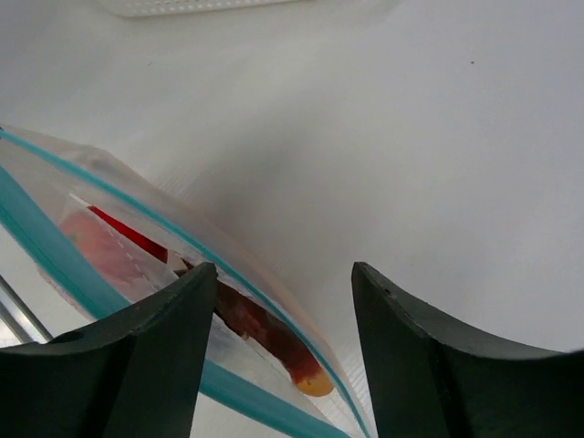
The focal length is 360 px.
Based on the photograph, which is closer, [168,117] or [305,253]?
[305,253]

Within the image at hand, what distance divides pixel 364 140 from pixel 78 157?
31.1 cm

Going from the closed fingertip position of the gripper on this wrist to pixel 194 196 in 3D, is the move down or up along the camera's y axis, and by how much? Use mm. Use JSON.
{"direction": "up", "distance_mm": 47}

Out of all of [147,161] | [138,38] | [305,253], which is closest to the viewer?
[305,253]

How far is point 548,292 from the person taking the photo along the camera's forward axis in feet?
1.12

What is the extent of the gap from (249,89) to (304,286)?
0.742ft

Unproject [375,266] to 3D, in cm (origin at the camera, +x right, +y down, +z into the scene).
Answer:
(8.3, 4.4, 35.5)

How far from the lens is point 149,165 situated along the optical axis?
1.273 feet

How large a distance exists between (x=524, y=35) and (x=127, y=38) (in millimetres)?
464

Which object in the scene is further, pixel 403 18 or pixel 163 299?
pixel 403 18

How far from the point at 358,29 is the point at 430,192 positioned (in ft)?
0.69

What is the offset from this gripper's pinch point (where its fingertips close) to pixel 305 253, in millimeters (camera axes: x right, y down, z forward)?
(17, 11, 212)

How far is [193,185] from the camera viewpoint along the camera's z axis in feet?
1.25

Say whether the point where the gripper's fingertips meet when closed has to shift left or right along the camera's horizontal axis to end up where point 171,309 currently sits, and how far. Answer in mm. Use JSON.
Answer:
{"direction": "left", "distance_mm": 29}

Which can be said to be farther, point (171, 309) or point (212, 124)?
point (212, 124)

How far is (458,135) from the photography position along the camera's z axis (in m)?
0.38

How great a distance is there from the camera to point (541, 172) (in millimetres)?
369

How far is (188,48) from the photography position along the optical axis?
1.370 ft

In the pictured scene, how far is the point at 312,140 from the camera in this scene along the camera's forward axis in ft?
1.27

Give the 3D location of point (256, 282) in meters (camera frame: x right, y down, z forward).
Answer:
(-0.035, 0.060, 0.355)

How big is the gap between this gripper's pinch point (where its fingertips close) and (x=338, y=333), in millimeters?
217

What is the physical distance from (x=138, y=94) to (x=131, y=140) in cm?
5.8

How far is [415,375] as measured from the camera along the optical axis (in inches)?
3.15

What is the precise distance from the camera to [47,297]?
0.36 meters

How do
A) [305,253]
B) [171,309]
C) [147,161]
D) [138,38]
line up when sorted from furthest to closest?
[138,38] > [147,161] > [305,253] > [171,309]

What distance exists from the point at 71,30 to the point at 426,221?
0.47 m

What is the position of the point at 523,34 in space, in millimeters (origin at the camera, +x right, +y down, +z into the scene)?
(266, -216, 406)
